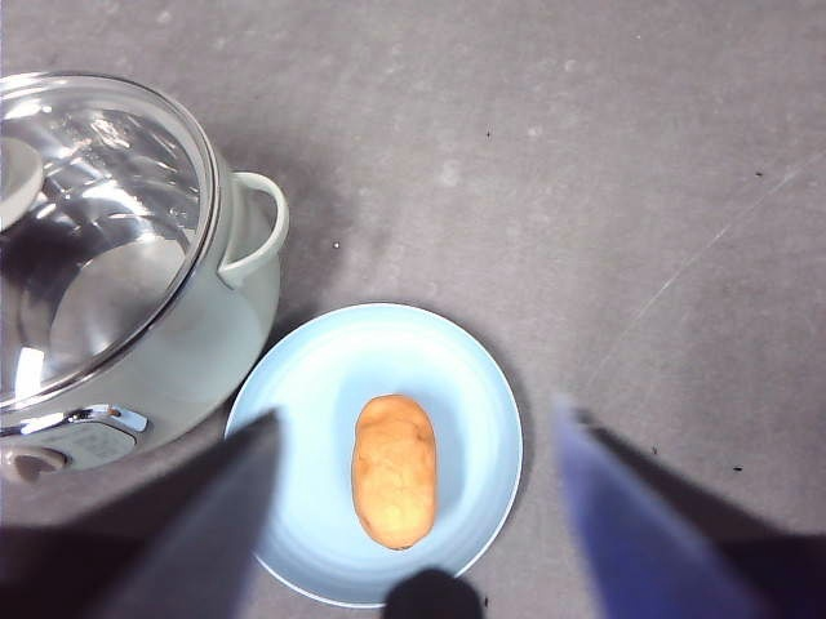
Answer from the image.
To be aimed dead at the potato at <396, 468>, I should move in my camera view down.
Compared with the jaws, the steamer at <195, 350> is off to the left.
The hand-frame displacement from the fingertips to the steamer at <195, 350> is 13.3 cm left, 7.5 cm down and 19.6 cm forward.
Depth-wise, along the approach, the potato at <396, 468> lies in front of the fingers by 17.2 cm.
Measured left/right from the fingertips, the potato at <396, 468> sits 1.5 cm left.
